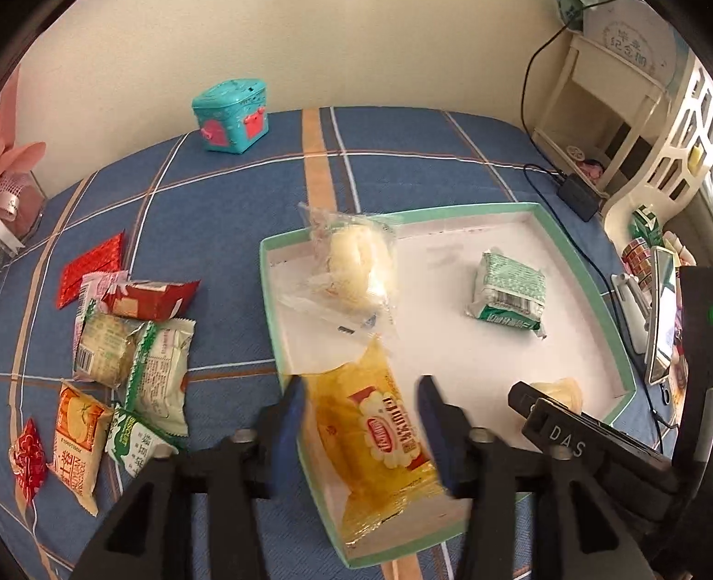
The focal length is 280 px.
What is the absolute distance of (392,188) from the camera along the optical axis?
0.913 feet

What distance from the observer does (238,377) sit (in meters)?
0.18

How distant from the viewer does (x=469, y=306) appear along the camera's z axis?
0.21 m

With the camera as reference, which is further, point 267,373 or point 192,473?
point 267,373

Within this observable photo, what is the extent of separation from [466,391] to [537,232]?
0.21 m

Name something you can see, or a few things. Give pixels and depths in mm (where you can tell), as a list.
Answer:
- green packet (508, 289): 196 mm
- teal box (232, 116): 262 mm
- cream shelf (600, 114)
- pale yellow jelly cup (561, 390): 146 mm
- yellow snack packet (374, 436): 124 mm
- clear-wrapped white bun (356, 270)

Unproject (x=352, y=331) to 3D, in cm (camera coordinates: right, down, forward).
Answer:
(-0.3, 2.8, 19.0)

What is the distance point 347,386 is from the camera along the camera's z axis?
139mm

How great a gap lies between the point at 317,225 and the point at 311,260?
0.141 feet

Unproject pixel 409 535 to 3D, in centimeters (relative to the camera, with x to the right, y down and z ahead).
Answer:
(3.4, 15.6, 12.8)

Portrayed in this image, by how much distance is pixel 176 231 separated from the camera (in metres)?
0.24

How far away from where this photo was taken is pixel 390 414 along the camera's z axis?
0.13 m

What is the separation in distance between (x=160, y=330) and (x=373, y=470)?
0.17 m

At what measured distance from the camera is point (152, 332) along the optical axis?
0.17m

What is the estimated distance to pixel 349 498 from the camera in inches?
4.89

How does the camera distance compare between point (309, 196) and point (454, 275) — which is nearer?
point (454, 275)

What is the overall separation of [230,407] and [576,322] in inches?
12.36

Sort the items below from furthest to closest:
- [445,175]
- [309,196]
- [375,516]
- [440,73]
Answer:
[440,73] → [445,175] → [309,196] → [375,516]
